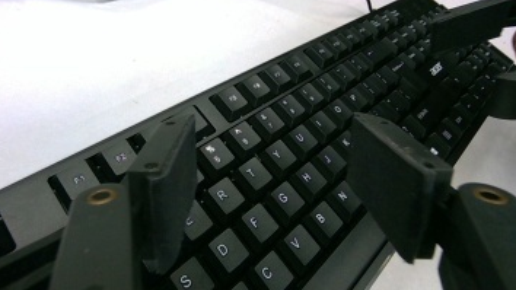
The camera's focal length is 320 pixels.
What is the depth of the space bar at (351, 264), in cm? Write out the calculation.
Real size ~ 1.5 cm
Edges: (336, 251), (361, 273)
Size in pixels = sqrt((361 - 336)**2 + (273 - 251)**2) = 33 px
Distance from the camera = focal length * real size / size in pixels = 320 * 1.5 / 33 = 14.5 cm
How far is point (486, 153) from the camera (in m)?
0.25
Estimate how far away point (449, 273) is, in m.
0.07
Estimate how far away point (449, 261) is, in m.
0.07
